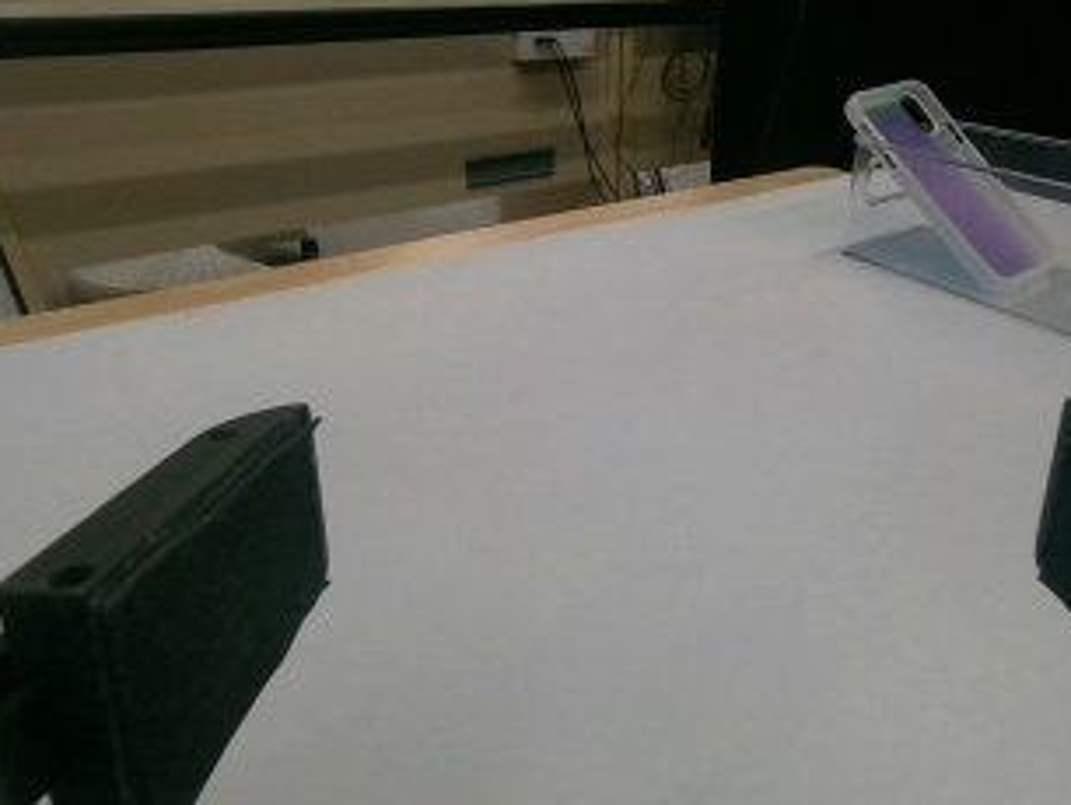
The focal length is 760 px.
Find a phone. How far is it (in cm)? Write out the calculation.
Position in the image: (901, 117)
Edge pixels: (876, 89), (1031, 283)
Apparent size = sqrt((1031 - 876)^2 + (283 - 89)^2) = 248 px
Actual size ≈ 15.0 cm
Distance = focal length * actual size / apparent size = 760 * 15.0 / 248 = 46.0 cm
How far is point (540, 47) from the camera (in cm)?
150.8
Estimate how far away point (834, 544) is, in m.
0.247
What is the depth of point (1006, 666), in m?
0.204
